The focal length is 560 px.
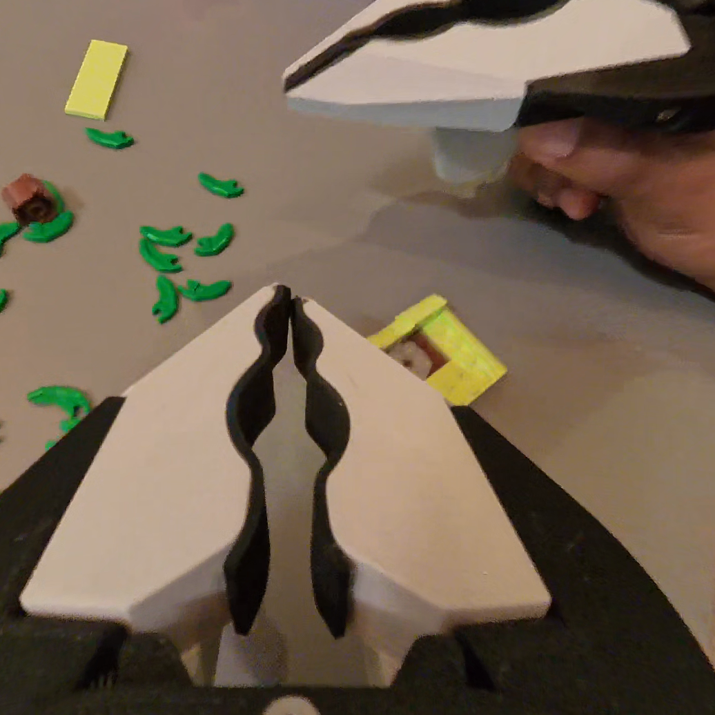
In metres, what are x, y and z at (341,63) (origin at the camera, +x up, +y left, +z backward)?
(0.081, 0.006, -0.153)

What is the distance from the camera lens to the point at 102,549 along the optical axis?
68 mm

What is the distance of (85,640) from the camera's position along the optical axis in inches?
2.29

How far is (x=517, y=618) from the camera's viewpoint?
0.07 metres

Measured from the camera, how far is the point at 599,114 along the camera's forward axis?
0.494 feet

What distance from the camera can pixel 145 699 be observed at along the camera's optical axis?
0.167 feet

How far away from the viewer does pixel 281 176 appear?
23.7 centimetres

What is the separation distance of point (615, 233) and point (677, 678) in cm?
24.5

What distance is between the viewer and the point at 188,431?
87 millimetres

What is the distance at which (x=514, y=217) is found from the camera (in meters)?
0.26

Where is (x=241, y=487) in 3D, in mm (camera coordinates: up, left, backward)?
(-18, 17, -78)

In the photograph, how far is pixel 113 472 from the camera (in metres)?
0.08

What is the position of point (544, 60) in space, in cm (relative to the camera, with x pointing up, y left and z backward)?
(7.6, -4.6, -14.8)
